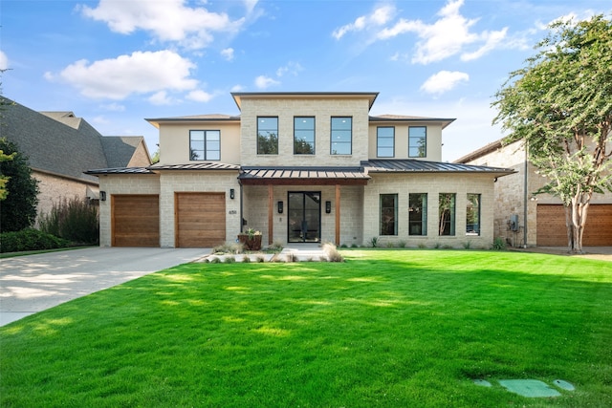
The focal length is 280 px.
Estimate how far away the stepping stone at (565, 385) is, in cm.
254.1
